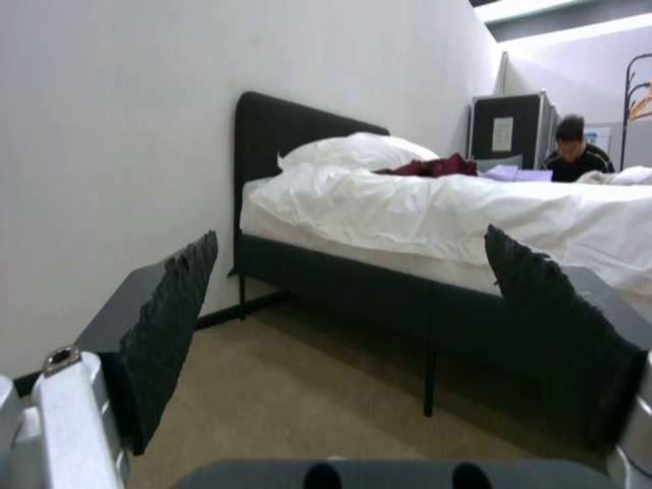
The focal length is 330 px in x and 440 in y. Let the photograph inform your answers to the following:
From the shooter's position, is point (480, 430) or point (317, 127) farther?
point (317, 127)

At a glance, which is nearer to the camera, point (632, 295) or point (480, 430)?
point (632, 295)

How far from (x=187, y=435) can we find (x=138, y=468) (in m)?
0.131

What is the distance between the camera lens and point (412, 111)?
2871 millimetres

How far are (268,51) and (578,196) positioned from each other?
1.363 meters

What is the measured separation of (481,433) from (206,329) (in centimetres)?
113.1

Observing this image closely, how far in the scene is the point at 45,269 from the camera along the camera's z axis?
1.024 metres

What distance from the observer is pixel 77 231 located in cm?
108.0

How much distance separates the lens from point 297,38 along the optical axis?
5.717ft

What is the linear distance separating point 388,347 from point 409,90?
6.428 feet

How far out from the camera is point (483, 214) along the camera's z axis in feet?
2.827

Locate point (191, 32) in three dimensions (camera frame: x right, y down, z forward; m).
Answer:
(-0.540, -0.635, 1.305)

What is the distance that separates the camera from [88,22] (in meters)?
1.052

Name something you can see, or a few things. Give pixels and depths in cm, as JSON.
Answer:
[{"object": "bed", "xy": [420, 211], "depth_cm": 96.3}]

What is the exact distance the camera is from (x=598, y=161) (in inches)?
101.72

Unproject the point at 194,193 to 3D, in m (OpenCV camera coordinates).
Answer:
(-0.556, -0.164, 1.386)

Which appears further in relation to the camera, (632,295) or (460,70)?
(460,70)

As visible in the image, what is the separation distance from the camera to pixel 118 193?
116.4 cm
